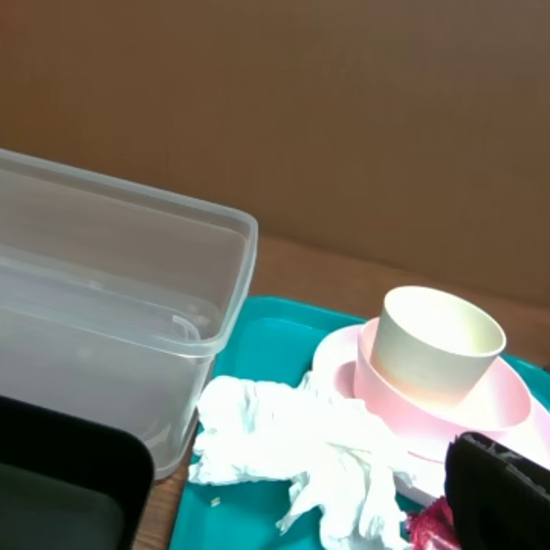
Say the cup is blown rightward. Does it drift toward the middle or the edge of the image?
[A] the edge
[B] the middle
A

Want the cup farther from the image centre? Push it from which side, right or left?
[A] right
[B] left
B

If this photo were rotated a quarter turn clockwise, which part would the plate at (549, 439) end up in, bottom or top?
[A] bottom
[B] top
A

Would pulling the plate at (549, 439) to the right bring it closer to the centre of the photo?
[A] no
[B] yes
A

